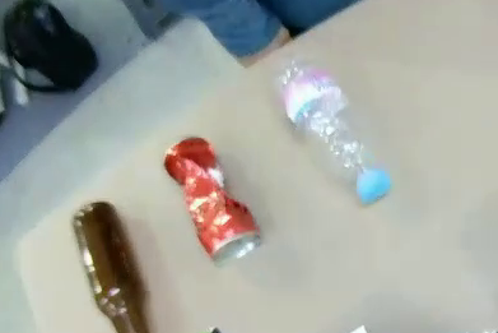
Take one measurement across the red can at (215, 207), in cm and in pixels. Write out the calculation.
True span ≈ 13.2 cm
Edge pixels: (182, 141), (240, 257)
Apparent span = √((240 - 182)² + (257 - 141)²) = 130 px
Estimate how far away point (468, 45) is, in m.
0.461
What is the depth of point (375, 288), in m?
0.423
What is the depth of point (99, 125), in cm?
174.1
